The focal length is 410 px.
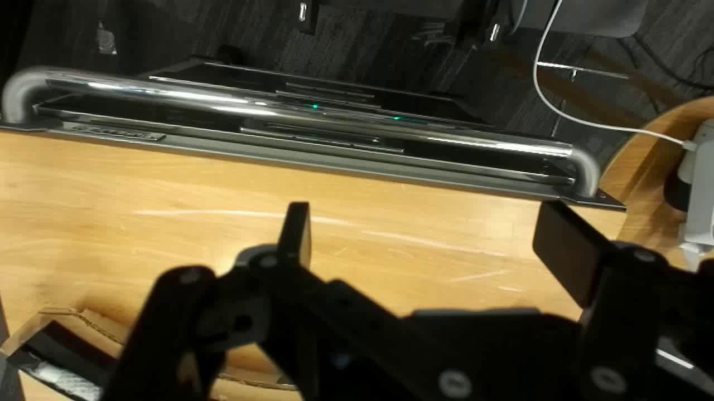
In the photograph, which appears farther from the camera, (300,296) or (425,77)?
(425,77)

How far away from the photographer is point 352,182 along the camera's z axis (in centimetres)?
43.9

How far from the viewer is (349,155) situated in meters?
0.44

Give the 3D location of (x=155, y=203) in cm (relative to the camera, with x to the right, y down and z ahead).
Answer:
(-22.3, 0.8, 44.4)

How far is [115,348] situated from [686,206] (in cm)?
72.0

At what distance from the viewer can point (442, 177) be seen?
449 millimetres

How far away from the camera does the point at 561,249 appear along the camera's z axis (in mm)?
144

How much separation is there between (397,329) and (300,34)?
1.24m

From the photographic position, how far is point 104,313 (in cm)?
50.1

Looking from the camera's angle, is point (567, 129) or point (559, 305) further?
point (567, 129)

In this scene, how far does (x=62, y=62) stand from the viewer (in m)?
1.21

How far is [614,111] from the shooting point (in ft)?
2.02

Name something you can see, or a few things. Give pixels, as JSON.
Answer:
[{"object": "rope", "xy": [64, 380]}]

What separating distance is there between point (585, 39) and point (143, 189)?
1.34m

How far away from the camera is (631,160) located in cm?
54.5

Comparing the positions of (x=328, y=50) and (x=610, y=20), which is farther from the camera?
(x=328, y=50)

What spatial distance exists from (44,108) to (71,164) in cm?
7.3

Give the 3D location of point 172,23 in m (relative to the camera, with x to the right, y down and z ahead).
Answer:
(-0.543, -0.498, 1.175)
